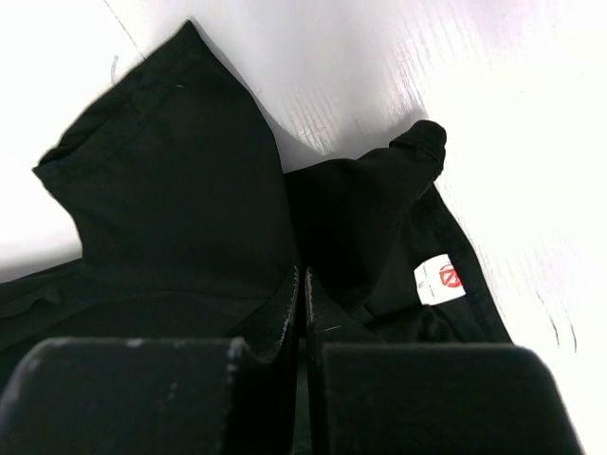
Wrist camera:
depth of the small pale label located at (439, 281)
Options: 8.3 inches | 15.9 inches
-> 8.3 inches
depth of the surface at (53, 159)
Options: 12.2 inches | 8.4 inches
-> 8.4 inches
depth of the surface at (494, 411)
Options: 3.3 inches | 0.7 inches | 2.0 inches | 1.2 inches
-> 1.2 inches
